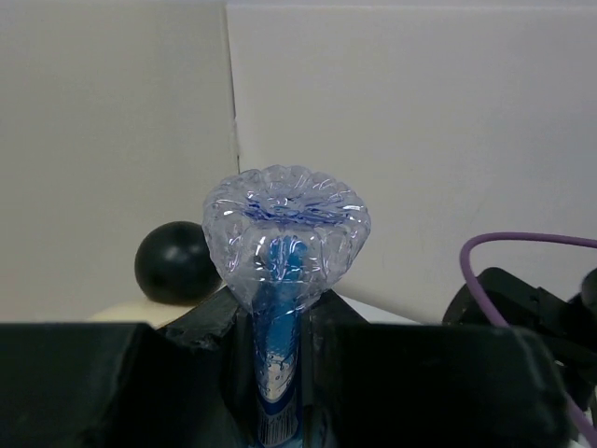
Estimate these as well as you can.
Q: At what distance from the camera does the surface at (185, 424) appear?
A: Approx. 5.3 cm.
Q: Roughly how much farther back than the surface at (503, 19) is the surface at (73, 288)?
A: Approx. 7.4 cm.
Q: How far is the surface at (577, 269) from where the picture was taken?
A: Approx. 55.4 cm.
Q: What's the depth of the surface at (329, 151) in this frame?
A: Approx. 68.2 cm.
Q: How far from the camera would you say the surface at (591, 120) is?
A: Approx. 46.8 cm.
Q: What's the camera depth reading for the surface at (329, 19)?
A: Approx. 57.8 cm.
